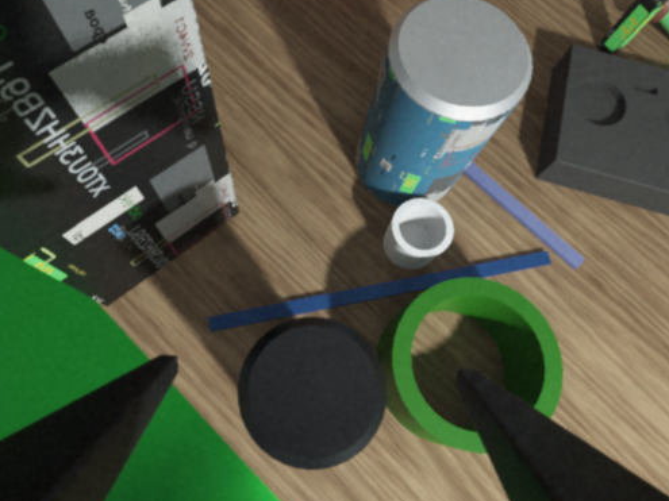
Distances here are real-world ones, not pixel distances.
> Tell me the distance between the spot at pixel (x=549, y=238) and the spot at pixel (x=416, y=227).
9.5 cm
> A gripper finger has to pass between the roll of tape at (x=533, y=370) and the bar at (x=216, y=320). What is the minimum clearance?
0.6 cm
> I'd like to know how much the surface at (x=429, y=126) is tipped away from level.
90 degrees
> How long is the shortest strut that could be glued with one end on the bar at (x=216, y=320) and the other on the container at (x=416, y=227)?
0.6 cm
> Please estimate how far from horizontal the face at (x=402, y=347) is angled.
0 degrees
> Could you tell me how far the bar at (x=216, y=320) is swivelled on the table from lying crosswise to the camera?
13 degrees
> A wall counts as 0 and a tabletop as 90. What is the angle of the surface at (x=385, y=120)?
0 degrees
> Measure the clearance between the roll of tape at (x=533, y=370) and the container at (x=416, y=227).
2.0 cm
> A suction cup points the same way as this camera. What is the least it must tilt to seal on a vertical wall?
70 degrees
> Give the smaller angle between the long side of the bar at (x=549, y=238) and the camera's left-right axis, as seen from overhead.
43 degrees
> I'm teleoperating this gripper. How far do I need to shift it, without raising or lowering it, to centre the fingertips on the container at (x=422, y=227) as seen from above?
12.7 cm
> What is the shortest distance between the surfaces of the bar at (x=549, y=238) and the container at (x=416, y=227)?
5.2 cm
